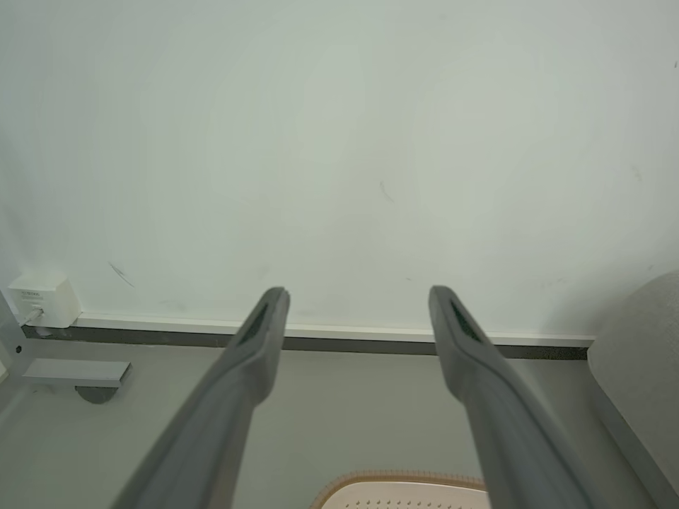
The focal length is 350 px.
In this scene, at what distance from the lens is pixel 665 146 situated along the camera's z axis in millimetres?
540

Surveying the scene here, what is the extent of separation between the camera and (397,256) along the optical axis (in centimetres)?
63.9

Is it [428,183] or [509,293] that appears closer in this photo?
[428,183]

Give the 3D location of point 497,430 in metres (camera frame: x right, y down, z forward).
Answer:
(0.030, 0.034, 0.064)

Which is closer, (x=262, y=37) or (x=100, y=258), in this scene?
(x=262, y=37)

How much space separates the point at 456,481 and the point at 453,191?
16.60 inches

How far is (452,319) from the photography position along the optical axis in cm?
9.1

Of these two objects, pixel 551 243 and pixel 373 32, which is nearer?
pixel 373 32

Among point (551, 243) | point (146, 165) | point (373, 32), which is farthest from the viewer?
point (551, 243)

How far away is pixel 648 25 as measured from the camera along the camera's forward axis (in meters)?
0.46

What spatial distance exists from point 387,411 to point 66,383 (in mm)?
554

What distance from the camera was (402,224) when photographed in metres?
0.61

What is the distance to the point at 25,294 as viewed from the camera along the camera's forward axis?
61.5 cm

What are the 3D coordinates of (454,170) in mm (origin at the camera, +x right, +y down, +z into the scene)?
(185, -137, 560)

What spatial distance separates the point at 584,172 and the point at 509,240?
0.16m

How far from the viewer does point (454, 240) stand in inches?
24.61

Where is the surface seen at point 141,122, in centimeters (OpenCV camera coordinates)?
(-29.2, -19.5, 51.9)

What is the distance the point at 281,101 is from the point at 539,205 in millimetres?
458

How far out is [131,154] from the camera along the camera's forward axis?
21.32 inches

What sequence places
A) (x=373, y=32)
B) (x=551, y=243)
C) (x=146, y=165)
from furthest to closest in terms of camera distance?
(x=551, y=243) > (x=146, y=165) > (x=373, y=32)

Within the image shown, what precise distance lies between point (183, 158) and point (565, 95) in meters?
0.58

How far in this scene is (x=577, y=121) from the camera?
522mm

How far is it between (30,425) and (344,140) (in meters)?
0.70
